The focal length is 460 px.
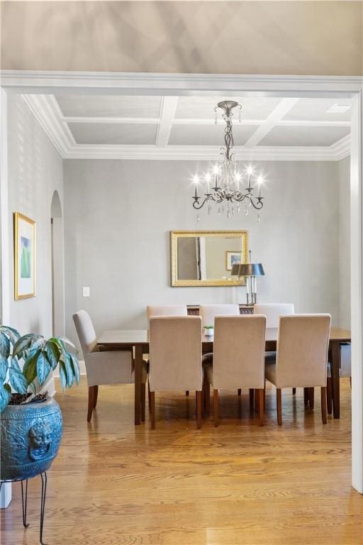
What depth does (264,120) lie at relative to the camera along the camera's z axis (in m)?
4.93

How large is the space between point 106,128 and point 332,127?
8.37 feet

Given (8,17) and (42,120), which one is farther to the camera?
(42,120)

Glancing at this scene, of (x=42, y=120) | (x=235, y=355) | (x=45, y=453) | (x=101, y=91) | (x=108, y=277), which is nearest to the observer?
(x=45, y=453)

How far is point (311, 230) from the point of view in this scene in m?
6.25

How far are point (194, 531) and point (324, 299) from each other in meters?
4.49

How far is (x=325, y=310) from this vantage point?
6.25 meters

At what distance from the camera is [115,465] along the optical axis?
10.1 ft

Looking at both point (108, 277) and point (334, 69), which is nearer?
point (334, 69)

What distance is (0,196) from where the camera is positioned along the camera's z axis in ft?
8.14

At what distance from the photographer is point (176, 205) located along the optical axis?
239 inches

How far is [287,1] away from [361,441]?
8.22 ft

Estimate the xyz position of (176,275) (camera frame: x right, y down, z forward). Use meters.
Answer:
(-0.06, 0.04, 6.05)

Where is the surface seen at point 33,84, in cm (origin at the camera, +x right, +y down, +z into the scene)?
(-80, -101, 249)

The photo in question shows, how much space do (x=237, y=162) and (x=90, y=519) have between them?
188 inches

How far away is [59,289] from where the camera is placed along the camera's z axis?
19.1ft

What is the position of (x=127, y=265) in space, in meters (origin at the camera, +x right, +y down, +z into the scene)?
(-0.70, -0.10, 6.02)

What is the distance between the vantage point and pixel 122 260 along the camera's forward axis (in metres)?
6.02

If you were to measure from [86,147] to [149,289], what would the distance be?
1.98 meters

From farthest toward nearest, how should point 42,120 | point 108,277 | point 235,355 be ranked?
point 108,277, point 42,120, point 235,355

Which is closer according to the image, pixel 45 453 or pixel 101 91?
pixel 45 453

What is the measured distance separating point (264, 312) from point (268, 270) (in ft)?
4.14

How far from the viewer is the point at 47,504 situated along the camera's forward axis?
2.56 meters
